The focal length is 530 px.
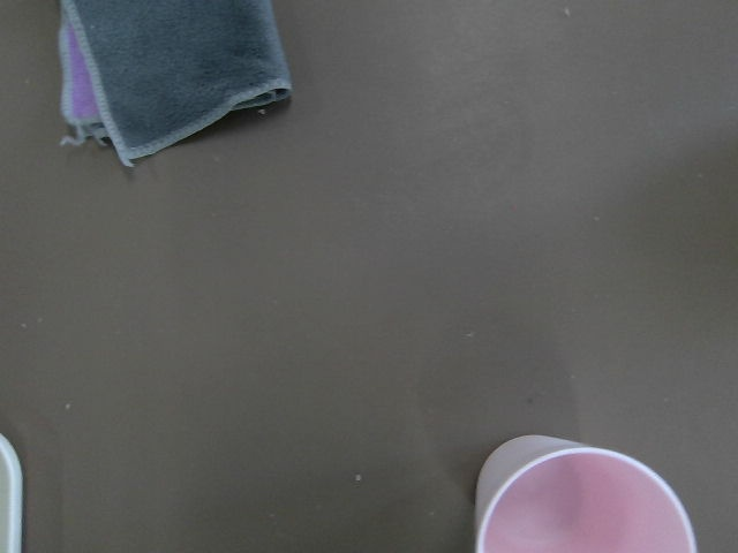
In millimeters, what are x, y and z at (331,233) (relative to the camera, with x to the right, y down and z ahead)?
(-22, -23, 296)

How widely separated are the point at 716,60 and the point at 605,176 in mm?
90

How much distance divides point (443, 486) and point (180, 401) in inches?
5.81

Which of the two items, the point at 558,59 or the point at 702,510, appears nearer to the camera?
the point at 702,510

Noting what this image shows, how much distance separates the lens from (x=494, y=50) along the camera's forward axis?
0.987 ft

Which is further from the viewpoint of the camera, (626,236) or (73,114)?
(73,114)

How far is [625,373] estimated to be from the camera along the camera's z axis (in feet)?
0.91

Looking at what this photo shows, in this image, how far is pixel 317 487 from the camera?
0.919ft

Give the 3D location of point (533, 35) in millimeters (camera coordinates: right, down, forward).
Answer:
(92, -135, 300)

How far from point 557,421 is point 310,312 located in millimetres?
141

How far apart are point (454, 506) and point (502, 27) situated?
0.26 metres

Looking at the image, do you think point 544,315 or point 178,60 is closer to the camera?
point 544,315

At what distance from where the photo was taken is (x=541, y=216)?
0.946 feet

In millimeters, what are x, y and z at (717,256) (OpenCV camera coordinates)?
(182, -10, 279)

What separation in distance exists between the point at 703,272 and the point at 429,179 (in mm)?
152

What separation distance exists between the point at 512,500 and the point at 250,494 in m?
0.14

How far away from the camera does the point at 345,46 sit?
308 millimetres

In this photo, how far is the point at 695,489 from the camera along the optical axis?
267 mm

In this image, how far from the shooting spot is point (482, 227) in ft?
0.95

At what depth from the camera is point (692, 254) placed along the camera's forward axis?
0.28 metres

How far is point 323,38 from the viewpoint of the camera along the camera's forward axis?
1.015 ft
